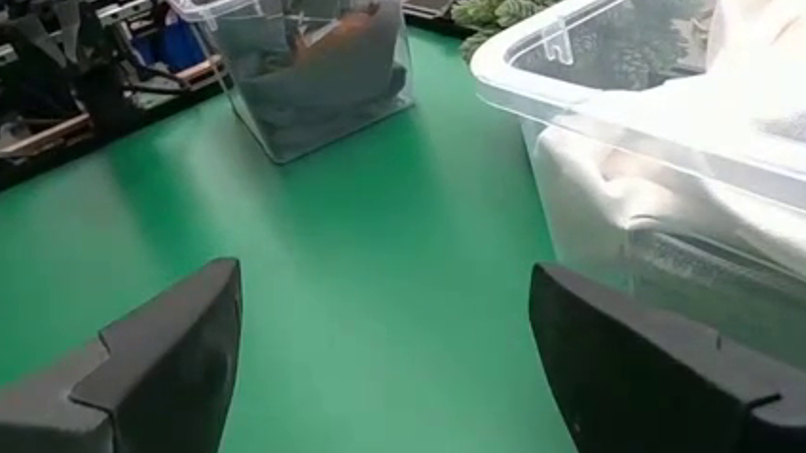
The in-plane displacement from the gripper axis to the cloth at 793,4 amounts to 15 cm right and 4 cm up.
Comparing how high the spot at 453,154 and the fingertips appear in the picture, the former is higher.
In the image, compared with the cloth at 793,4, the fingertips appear lower.
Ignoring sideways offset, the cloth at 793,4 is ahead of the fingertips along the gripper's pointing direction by 13 cm.
